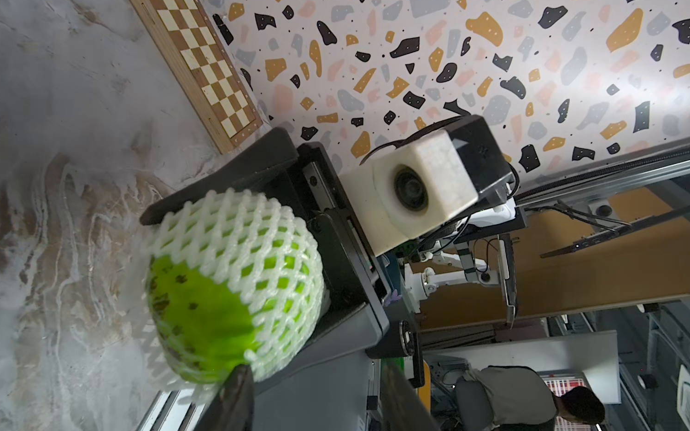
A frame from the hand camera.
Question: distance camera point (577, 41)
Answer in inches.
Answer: 23.1 inches

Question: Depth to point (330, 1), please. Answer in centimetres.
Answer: 57.6 centimetres

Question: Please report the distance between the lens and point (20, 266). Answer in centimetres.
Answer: 22.4 centimetres

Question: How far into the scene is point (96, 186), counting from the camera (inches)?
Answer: 11.4 inches

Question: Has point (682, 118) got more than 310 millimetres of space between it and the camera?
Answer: Yes

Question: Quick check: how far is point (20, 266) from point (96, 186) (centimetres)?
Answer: 9.3 centimetres

